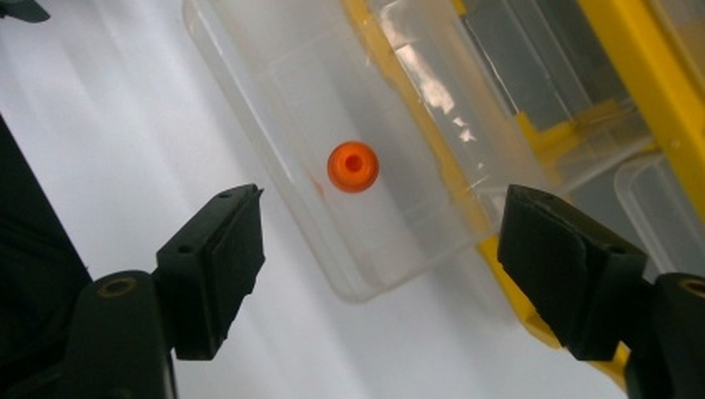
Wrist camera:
Question: Quick one: depth of pixel 471,20?
A) 13.5 in B) 7.8 in
Answer: B) 7.8 in

Question: Quick one: depth of pixel 424,210?
A) 12.3 in B) 6.2 in
Answer: A) 12.3 in

Question: Quick one: depth of pixel 240,361?
A) 16.9 in B) 11.9 in
Answer: B) 11.9 in

Question: Quick one: depth of pixel 345,368?
A) 12.1 in B) 5.5 in
Answer: A) 12.1 in

Question: Quick one: depth of pixel 293,226?
A) 12.1 in B) 19.2 in
Answer: A) 12.1 in

Question: Quick one: depth of pixel 172,22?
A) 22.6 in B) 12.1 in
Answer: B) 12.1 in

